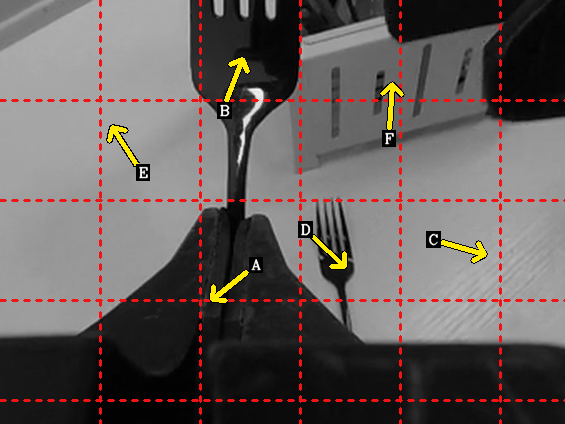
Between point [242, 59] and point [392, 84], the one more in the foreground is point [242, 59].
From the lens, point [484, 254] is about 0.468 m away.
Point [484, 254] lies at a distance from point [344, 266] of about 0.099 m.
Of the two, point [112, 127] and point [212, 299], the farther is point [112, 127].
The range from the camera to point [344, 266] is 0.466 m.
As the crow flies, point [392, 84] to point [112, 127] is 0.237 m.
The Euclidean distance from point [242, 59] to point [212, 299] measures 0.061 m.
